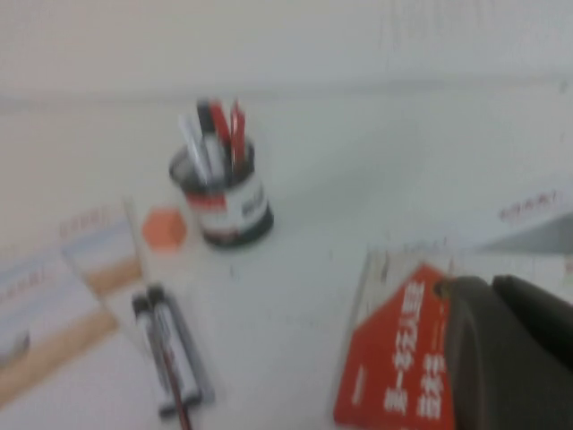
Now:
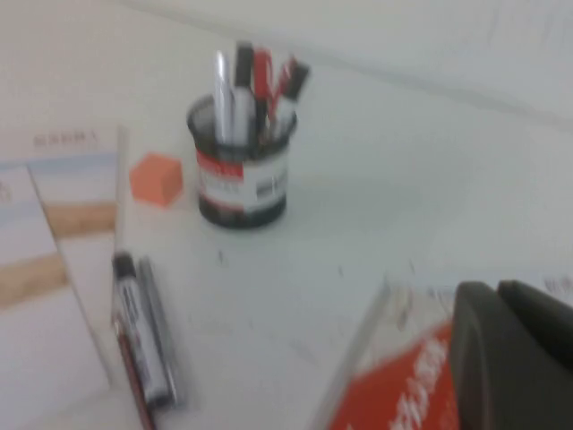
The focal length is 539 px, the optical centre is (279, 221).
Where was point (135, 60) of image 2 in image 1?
[123, 139]
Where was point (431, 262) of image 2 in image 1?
[403, 226]
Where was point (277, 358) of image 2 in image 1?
[294, 335]
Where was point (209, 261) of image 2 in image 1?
[223, 278]
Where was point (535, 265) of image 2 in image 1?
[489, 202]
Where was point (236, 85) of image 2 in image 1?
[203, 135]
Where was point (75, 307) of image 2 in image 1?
[127, 344]
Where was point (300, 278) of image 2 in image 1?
[298, 269]
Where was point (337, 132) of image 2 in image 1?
[304, 145]
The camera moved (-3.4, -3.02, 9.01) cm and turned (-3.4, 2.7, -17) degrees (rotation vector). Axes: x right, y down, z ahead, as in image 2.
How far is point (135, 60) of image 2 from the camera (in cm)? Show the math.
Same point in image 1: (123, 139)
Lens distortion: small
Without the rotation = (123, 139) rotated by (3.4, -2.7, 17) degrees = (130, 58)
Disparity in x = 130 - 135 = -5 px, too small to triangulate
Depth by eye ≈ 74.4 cm
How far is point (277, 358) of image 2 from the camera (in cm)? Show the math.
Same point in image 1: (294, 335)
Lens distortion: small
Without the rotation = (294, 335) rotated by (3.4, -2.7, 17) degrees = (240, 298)
Disparity in y = 298 - 358 = -60 px
Pixels from centre = 298 - 221 = 77 px
Depth = (focal length × move down - pixels from centre × move ahead) / disparity = (539 × (-3.02) - 77 × 9.01) / (-60) = (-1627.78 - 693.77) / (-60) = -2321.55 / (-60) = 38.7 cm
